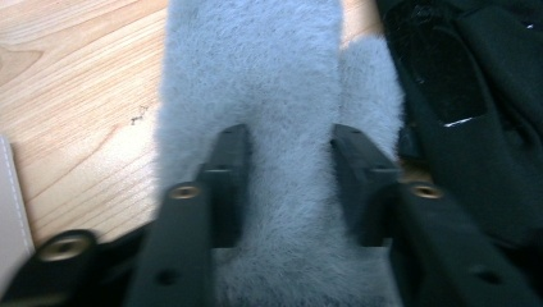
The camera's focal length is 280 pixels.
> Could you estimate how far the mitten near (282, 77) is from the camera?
11.7 cm
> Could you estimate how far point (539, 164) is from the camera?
10.4 cm
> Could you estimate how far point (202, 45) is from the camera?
12.4 cm
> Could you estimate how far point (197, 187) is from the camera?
7.5 cm
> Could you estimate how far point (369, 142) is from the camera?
9.1 cm
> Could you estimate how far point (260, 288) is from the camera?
8.8 cm
